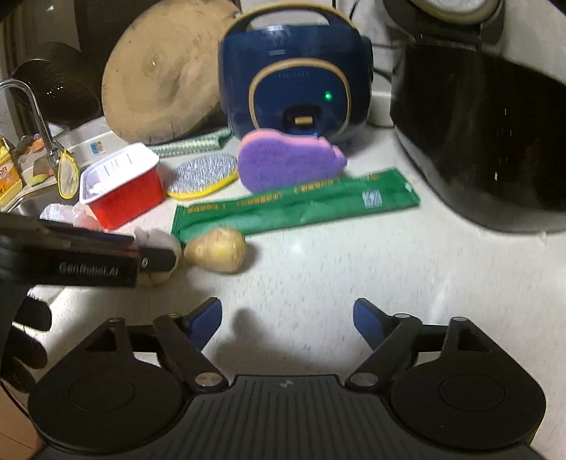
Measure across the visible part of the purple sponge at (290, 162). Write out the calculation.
Real size ≈ 5.2 cm
Edges: (286, 134), (295, 185)
Apparent size = √((295 - 286)² + (185 - 134)²) = 52 px
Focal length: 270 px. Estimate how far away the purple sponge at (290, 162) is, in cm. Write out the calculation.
Distance = focal length · real size / apparent size = 270 · 5.2 / 52 = 27.0 cm
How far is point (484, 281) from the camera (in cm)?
17.0
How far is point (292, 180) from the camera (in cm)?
26.2
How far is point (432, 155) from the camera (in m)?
0.23
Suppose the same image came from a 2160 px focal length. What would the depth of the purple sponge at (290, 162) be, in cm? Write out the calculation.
Distance = focal length · real size / apparent size = 2160 · 5.2 / 52 = 216.0 cm
